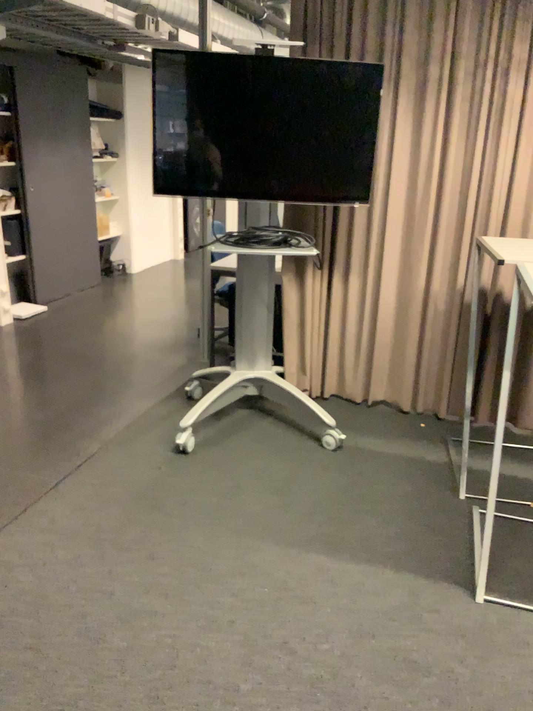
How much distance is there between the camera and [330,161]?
9.65ft

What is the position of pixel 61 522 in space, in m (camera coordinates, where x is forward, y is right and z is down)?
(2.44, -0.84, 0.71)

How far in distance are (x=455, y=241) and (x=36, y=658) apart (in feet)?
8.83

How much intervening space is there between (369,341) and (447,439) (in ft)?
2.30

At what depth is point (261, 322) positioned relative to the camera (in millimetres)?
3342

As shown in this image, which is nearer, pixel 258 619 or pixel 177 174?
pixel 258 619

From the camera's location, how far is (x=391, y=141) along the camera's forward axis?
125 inches

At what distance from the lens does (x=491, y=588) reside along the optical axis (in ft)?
7.02

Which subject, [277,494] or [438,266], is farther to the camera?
[438,266]

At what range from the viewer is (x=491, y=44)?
2848 mm

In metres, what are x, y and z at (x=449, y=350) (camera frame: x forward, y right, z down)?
(3.39, 1.05, 0.01)

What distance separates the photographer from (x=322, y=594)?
2092 mm

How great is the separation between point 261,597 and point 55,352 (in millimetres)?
2865

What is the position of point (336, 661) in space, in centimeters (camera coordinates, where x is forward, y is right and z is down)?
(183, 22, 96)

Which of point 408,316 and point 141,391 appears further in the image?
point 141,391

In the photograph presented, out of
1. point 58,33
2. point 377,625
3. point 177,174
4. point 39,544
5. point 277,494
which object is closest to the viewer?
point 377,625

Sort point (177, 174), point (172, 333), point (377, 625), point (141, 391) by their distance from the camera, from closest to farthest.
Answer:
point (377, 625)
point (177, 174)
point (141, 391)
point (172, 333)

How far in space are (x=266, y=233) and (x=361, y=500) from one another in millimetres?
1370

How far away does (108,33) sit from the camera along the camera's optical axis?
392cm

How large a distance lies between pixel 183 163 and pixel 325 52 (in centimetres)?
94

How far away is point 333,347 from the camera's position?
357cm

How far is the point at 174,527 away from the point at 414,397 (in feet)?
5.58

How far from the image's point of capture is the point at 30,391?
144 inches
